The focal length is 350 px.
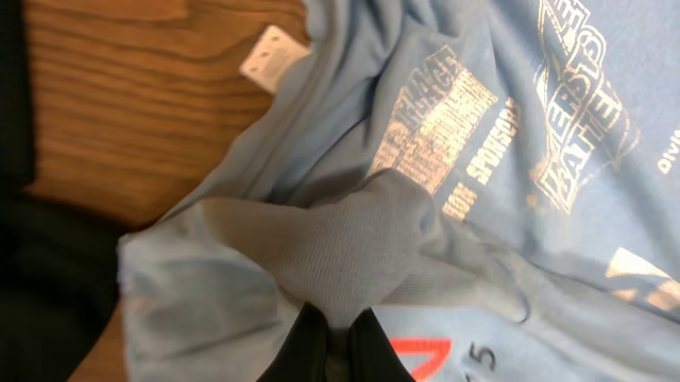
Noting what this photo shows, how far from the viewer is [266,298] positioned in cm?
16.6

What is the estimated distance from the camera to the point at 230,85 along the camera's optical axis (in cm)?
16.6

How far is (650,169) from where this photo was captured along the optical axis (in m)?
0.179

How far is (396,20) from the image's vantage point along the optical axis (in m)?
0.162

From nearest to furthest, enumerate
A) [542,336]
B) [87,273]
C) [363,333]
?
1. [363,333]
2. [87,273]
3. [542,336]

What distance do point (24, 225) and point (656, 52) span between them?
0.314m

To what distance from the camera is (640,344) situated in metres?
0.191

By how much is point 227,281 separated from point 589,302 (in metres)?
0.192

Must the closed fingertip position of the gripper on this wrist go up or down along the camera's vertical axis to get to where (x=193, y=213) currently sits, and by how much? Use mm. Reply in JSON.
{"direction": "up", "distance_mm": 24}

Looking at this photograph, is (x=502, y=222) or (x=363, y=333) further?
(x=502, y=222)

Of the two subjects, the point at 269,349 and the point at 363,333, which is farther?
the point at 269,349

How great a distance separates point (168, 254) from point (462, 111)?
0.519ft

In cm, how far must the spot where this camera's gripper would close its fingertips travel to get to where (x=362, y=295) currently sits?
0.9

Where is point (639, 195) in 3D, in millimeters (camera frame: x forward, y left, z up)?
(182, -159, -2)

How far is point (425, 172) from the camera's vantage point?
6.89 inches

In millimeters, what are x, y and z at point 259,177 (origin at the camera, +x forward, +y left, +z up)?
(165, 39, 7)

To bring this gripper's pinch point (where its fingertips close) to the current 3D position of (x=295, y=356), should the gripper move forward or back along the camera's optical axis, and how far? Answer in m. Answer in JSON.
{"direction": "back", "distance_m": 0.033}

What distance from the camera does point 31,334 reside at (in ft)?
0.545

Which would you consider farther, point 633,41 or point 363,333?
point 633,41

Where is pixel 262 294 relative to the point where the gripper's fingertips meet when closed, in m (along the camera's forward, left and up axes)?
(0.070, 0.037, -0.016)

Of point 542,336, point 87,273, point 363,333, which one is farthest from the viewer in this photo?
point 542,336

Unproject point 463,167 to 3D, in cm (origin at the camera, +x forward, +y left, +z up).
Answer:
(17.6, -6.3, 1.3)

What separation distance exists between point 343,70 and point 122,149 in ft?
0.376

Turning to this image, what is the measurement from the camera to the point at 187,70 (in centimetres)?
16.4

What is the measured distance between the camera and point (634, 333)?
7.48 inches

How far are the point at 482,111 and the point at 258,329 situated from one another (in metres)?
0.155

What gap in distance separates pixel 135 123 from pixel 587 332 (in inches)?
10.28
